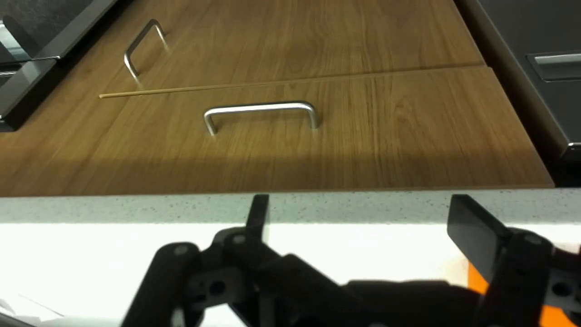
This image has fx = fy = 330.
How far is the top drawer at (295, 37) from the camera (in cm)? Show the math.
Real span ≈ 49.2 cm
Opposite edges: (116, 46), (467, 30)
Span in pixels = √((467 − 116)² + (46 − 30)²) = 351 px
Depth = focal length × real span ÷ span in pixels = 330 × 49.2 ÷ 351 = 46.3 cm
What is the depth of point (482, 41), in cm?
36.9
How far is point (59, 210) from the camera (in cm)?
27.6
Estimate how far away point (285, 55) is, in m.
0.419
